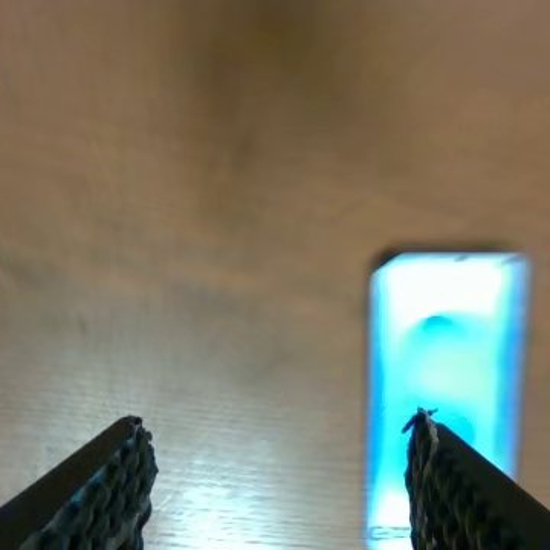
Operator: By how much, and which way, is the phone @ (449,297) off to the side of the gripper? In metres, please. No need to be exact.
Robot: 0.08m to the right
Operator: How far must I push the gripper forward so the fingertips line up with the phone @ (449,297)? In metres, please. No need to be exact.
Robot: 0.14m
